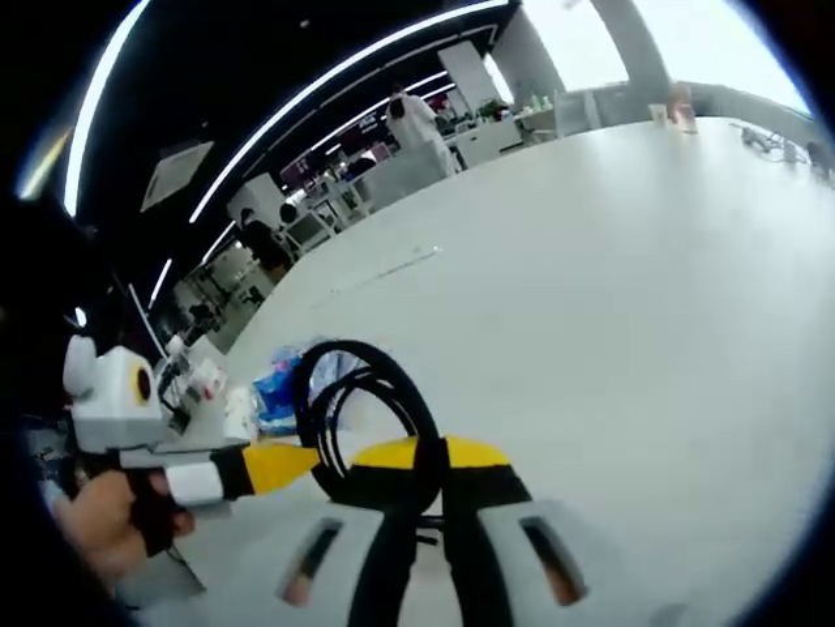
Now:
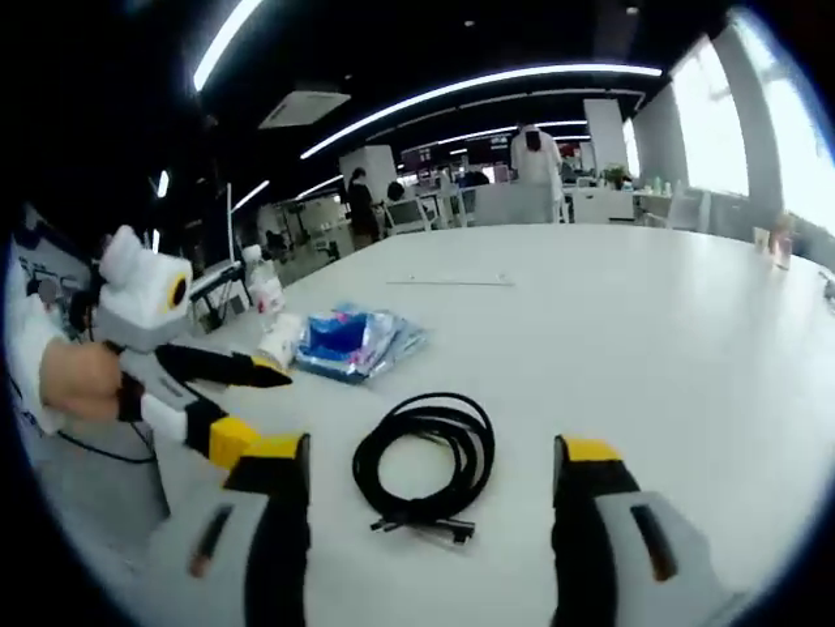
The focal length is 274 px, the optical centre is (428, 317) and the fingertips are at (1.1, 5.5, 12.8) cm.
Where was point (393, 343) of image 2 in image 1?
[340, 369]
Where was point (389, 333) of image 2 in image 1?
[331, 361]
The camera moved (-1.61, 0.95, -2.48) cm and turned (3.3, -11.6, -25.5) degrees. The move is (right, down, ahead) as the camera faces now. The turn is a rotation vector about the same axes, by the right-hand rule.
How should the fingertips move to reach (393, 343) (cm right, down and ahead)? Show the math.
Match in image 1: (340, 369)
Lens distortion: too large to triangulate
Depth ~ 33.1 cm
Right of the camera = (x - centre x) * depth / focal length = (393 - 428) * 33.1 / 274 = -4.2 cm
Down from the camera = (y - centre y) * depth / focal length = (343 - 317) * 33.1 / 274 = 3.1 cm
From the fingertips = (right, down, depth) - fingertips = (-4.2, 3.1, 33.1) - (1.1, 5.5, 12.8) = (-5.3, -2.4, 20.3) cm
Is that point where the fingertips would close? no
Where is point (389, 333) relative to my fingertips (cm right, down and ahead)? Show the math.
Match in image 1: (331, 361)
Lens distortion: too large to triangulate
Depth ~ 33.0 cm
Right of the camera = (x - centre x) * depth / focal length = (389 - 428) * 33.0 / 274 = -4.7 cm
Down from the camera = (y - centre y) * depth / focal length = (333 - 317) * 33.0 / 274 = 1.9 cm
From the fingertips = (right, down, depth) - fingertips = (-4.7, 1.9, 33.0) - (1.1, 5.5, 12.8) = (-5.8, -3.6, 20.2) cm
Is that point where the fingertips would close? no
